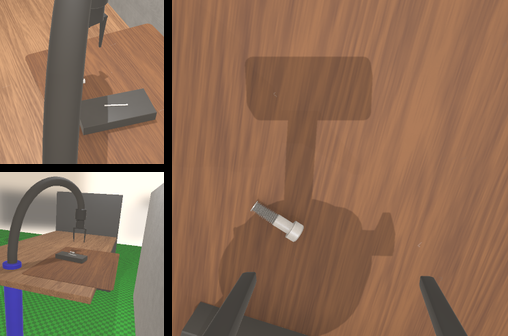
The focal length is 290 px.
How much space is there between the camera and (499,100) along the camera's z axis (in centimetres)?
17.5

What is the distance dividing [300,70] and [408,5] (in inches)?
2.75

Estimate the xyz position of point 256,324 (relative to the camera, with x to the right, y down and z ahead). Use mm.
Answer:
(-62, 117, 218)

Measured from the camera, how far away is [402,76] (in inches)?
6.76

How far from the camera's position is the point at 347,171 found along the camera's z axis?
18.9 cm

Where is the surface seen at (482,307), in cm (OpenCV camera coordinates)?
(10.6, 10.4, 21.8)

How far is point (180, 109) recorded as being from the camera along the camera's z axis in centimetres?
17.8

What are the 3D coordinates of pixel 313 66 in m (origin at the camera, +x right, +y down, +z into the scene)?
(-0.015, -0.059, 0.170)

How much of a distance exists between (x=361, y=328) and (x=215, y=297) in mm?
113

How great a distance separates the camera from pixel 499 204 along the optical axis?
195mm

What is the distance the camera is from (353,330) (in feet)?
0.739

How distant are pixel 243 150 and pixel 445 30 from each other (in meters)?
0.140

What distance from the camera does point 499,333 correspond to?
225 millimetres

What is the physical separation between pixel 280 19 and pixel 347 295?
0.189 meters

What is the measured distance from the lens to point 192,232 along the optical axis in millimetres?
202

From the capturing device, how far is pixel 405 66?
170 millimetres
